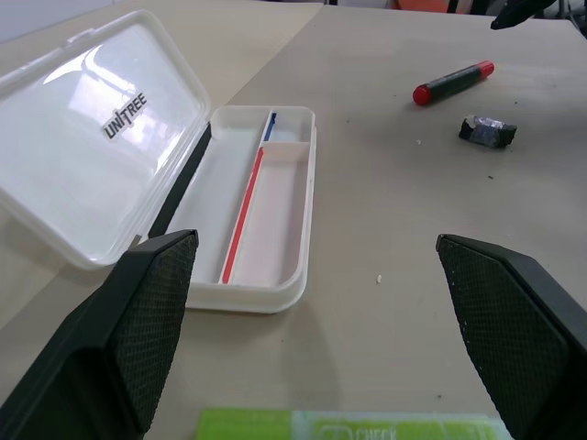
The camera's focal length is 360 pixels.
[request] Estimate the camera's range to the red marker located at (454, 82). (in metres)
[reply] 0.357 metres
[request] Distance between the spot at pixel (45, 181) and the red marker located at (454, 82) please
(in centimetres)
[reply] 35.7 centimetres
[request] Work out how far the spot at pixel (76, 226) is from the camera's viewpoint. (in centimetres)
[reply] 16.9 centimetres
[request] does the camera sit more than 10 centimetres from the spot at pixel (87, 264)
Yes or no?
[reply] Yes
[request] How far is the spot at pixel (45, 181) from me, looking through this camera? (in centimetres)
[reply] 16.1 centimetres
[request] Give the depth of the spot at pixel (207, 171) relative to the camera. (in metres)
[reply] 0.274 metres
